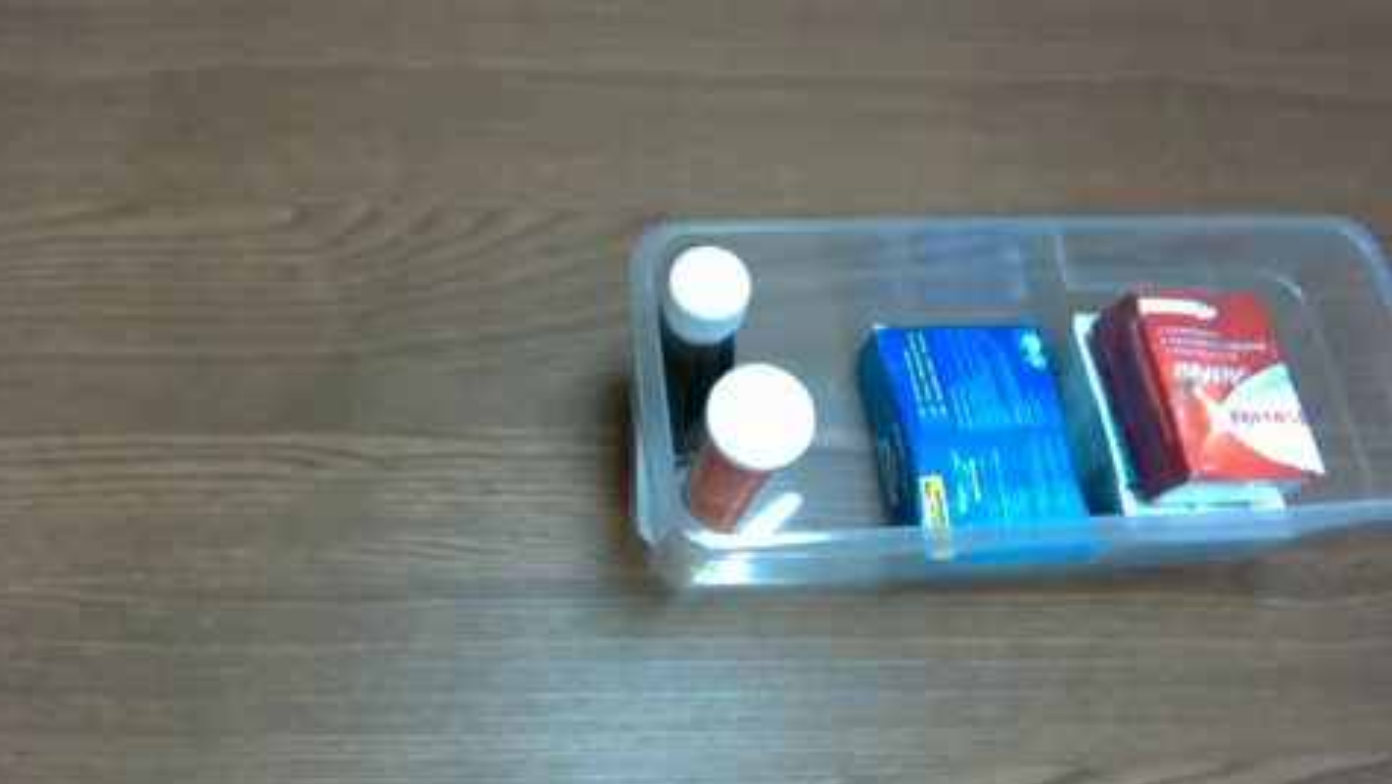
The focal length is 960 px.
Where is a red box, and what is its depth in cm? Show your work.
Pixel: (1199, 383)
Opposite edges: (1170, 292), (1235, 487)
Size in the image = sqrt((1235 - 1170)^2 + (487 - 292)^2) = 206 px
Actual size ≈ 8.8 cm
Distance = focal length * actual size / size in the image = 960 * 8.8 / 206 = 41.0 cm
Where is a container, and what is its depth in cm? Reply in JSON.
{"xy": [847, 274], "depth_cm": 39.7}
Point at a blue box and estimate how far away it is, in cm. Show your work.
Pixel: (952, 380)
Opposite edges: (878, 451), (1058, 405)
Size in the image = sqrt((1058 - 878)^2 + (451 - 405)^2) = 186 px
Actual size ≈ 8.1 cm
Distance = focal length * actual size / size in the image = 960 * 8.1 / 186 = 41.8 cm
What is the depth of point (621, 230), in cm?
47.8
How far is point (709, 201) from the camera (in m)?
0.49
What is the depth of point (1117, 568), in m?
0.44
